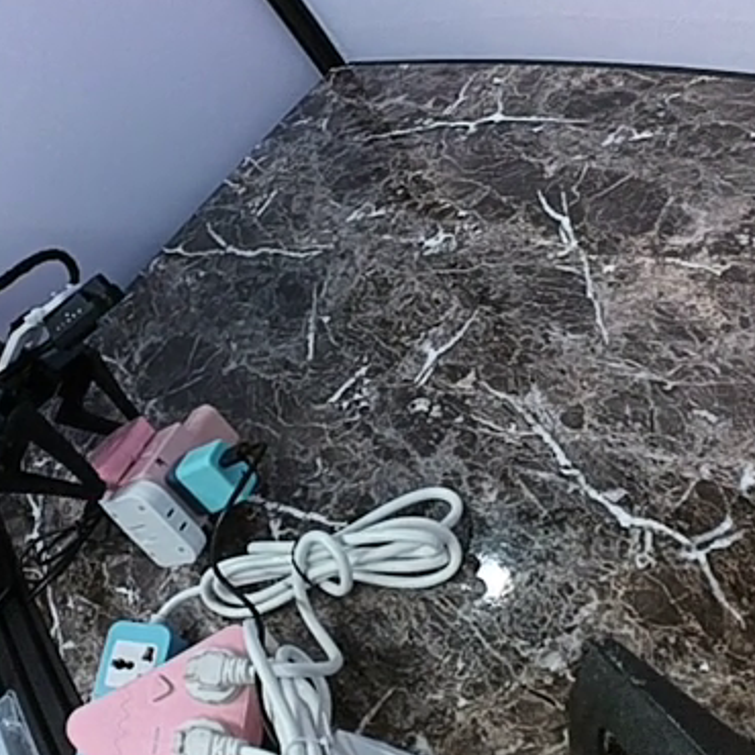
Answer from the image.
How far off is the plug at (221, 674) from the hand's fingertips? In m, please.
Answer: 0.274 metres
